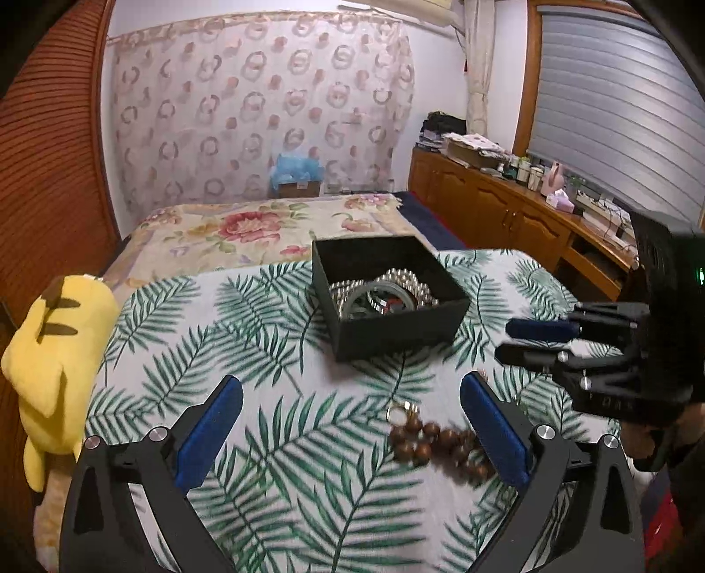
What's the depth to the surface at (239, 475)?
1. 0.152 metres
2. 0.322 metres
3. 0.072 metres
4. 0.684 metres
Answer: 1
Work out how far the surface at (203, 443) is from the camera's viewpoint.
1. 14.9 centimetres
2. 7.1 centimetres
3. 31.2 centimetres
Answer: 2
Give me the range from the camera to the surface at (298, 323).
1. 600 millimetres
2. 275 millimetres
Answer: 2
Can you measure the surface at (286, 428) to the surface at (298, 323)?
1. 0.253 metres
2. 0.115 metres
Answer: 2
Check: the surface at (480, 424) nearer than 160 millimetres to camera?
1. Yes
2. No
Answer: 1
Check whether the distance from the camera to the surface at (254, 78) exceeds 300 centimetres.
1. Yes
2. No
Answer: 2
